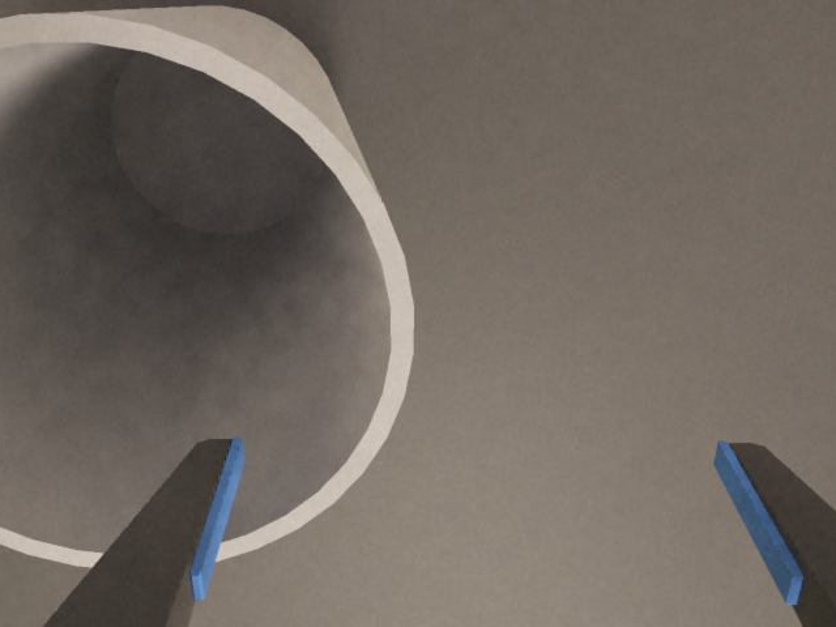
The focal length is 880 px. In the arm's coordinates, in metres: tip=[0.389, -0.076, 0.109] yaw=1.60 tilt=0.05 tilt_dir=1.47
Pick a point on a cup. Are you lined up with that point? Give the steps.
Cup: at (116, 274)
Spot straight below the gripper: (430, 213)
Offset right in the image: about -0.068 m
Offset up in the image: about 0.000 m
Image right, in the arm's axes = (cos(yaw), sin(yaw)) = (cos(1.60), sin(1.60)) = (-0.029, 1.000)
Image up, in the arm's axes = (-sin(yaw), cos(yaw)) = (-1.000, -0.029)
Move = offset right * image right + offset up * image up = -0.068 * (-0.029, 1.000) + 0.000 * (-1.000, -0.029) = (0.002, -0.068) m
Goal = tip + move = (0.389, -0.076) + (0.002, -0.068) = (0.391, -0.144) m
Length of the move = sqrt(0.002^2 + (-0.068)^2) = 0.068 m
Lined up (within 0.02 m)? 0.068 >= 0.02, so no
